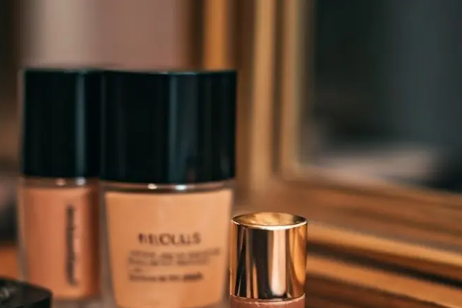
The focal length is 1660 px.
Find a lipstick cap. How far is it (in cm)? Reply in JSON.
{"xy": [268, 256], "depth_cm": 49.0}
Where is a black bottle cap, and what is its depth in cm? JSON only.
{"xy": [170, 127], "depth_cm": 51.7}
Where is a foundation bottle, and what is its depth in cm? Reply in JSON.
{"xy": [166, 198], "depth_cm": 51.9}
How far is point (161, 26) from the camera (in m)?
0.735
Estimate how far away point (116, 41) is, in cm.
76.1
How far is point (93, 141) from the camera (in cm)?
55.2
